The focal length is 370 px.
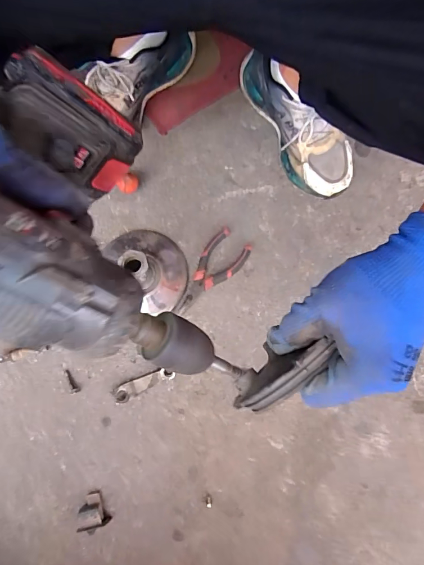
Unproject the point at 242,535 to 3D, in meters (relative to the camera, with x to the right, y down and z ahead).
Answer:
(0.040, 0.330, 0.488)

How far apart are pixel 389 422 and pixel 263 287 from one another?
264 millimetres

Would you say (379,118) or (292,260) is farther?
(292,260)

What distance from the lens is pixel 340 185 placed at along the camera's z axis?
550 mm

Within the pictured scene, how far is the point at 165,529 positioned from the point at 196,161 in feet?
1.72

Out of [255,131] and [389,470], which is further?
[255,131]

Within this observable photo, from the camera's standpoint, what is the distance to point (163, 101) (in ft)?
1.96

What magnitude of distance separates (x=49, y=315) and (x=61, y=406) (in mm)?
388

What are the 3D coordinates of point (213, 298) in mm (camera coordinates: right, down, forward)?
(3, 24, 551)

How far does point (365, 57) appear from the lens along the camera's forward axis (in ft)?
1.07

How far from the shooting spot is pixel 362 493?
50.9 centimetres

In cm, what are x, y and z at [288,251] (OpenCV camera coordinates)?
(11.6, -4.8, 57.1)

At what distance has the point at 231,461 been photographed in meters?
0.51

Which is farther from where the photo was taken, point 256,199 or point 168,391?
point 256,199

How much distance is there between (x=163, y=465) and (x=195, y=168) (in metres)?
0.44

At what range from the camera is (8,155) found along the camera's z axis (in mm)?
202

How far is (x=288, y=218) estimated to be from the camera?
580mm

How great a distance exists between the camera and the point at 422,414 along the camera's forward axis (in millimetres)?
518

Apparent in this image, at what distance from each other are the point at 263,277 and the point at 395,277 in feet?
1.15

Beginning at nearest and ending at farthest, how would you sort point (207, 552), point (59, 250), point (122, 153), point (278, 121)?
1. point (59, 250)
2. point (122, 153)
3. point (207, 552)
4. point (278, 121)

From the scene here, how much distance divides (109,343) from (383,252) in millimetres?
174

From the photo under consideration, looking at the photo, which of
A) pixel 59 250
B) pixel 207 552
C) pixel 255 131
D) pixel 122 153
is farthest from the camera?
pixel 255 131

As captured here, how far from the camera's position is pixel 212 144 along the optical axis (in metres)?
0.60
